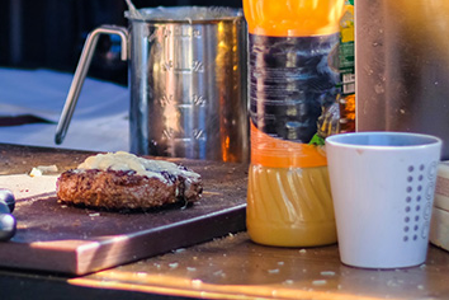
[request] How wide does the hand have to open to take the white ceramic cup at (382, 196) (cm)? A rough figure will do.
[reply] 7 centimetres.
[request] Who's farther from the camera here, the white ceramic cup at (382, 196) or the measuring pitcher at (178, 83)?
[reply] The measuring pitcher.
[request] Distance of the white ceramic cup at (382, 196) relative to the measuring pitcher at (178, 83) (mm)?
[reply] 366 millimetres.
